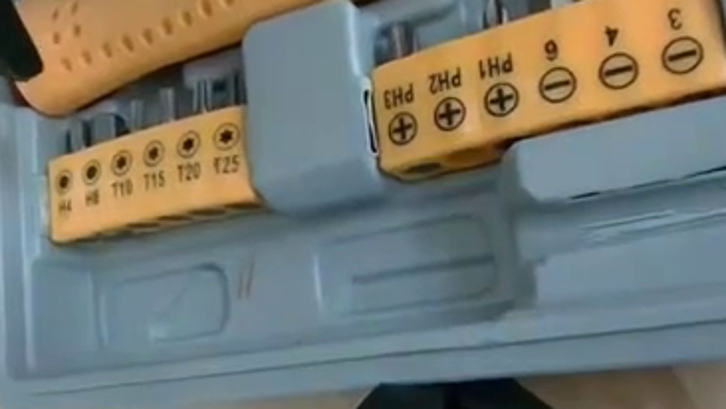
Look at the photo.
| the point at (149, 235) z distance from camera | 11.9 cm. |
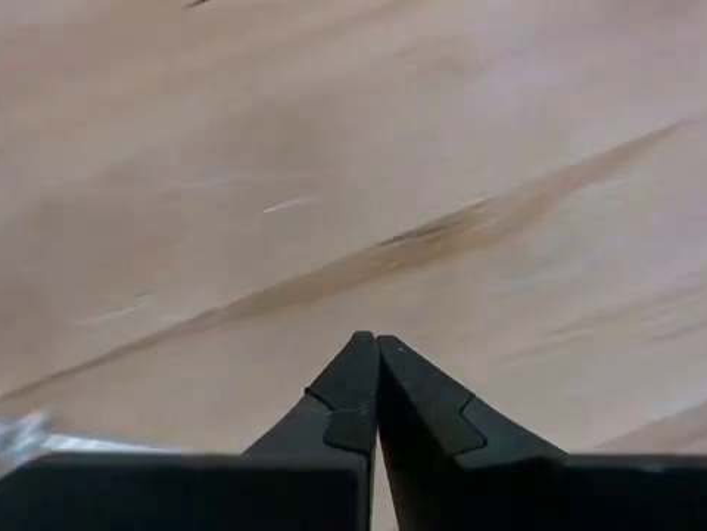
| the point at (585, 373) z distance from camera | 15.4 cm. |
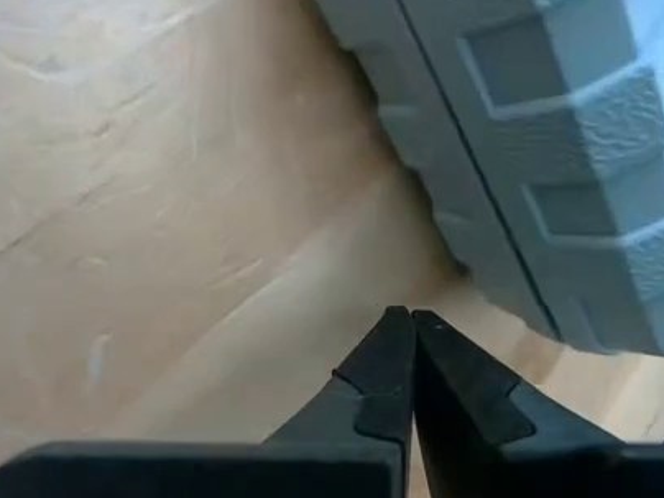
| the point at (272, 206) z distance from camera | 10.1 cm. |
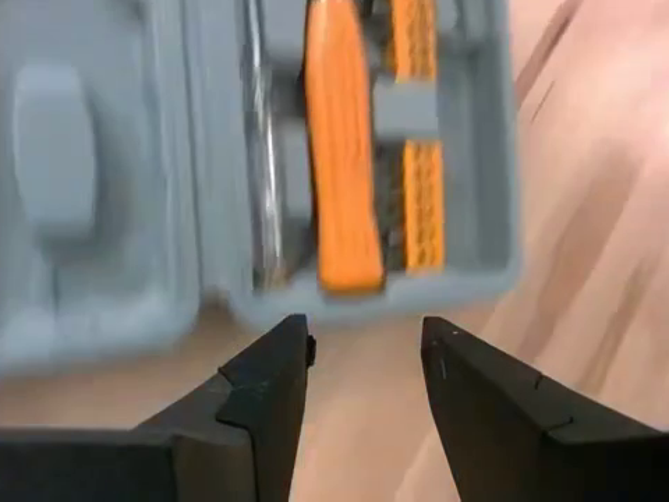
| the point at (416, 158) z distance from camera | 16.3 cm. |
